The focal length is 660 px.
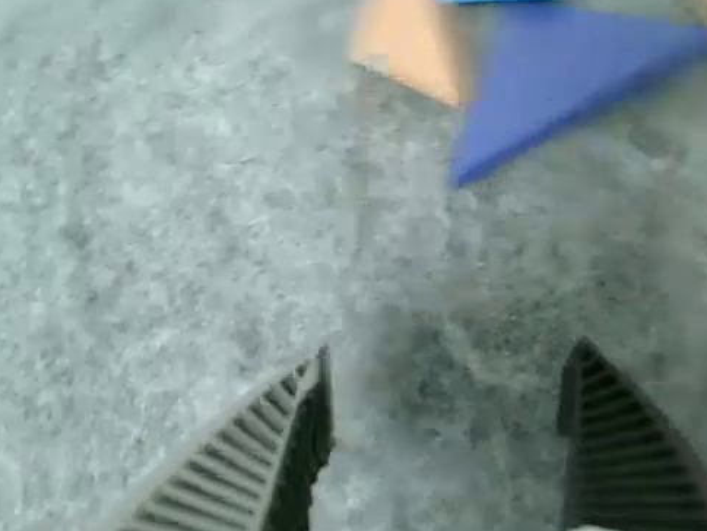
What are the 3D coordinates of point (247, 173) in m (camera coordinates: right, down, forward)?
(-0.024, -0.021, 0.153)

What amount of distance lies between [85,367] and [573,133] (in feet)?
0.390

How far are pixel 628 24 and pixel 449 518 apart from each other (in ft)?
0.343

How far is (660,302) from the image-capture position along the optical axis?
123mm

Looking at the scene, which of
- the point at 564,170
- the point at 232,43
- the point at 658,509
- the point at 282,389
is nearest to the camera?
the point at 658,509

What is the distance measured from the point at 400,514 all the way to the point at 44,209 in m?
0.111

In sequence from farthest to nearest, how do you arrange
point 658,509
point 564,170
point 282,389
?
point 564,170 → point 282,389 → point 658,509

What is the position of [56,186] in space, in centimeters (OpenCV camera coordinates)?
(-7.3, -1.9, 16.7)

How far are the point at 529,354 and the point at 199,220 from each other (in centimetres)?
7.9

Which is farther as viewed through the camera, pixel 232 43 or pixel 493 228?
pixel 232 43

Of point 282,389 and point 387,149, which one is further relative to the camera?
point 387,149

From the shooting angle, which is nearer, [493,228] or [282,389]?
[282,389]

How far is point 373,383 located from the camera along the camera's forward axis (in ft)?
0.442

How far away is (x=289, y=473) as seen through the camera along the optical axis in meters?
0.098

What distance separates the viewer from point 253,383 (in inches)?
5.63

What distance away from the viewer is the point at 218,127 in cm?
15.8

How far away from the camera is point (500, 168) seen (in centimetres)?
13.8

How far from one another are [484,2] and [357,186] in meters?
0.050

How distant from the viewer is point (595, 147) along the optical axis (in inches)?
5.25

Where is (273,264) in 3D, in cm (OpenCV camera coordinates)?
(-1.8, 0.0, 14.7)

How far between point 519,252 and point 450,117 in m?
0.034

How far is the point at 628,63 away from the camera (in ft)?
0.430

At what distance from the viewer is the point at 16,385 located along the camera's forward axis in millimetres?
157
